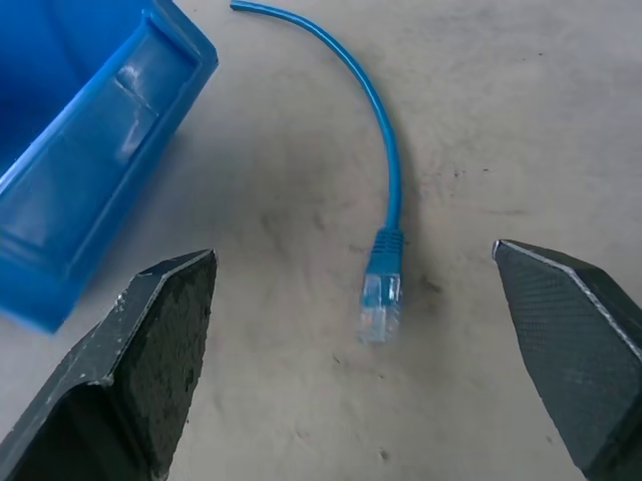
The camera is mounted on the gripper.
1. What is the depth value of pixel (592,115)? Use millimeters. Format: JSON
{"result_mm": 172}
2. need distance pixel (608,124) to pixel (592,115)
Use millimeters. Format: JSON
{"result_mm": 8}
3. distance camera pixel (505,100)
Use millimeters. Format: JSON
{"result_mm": 180}
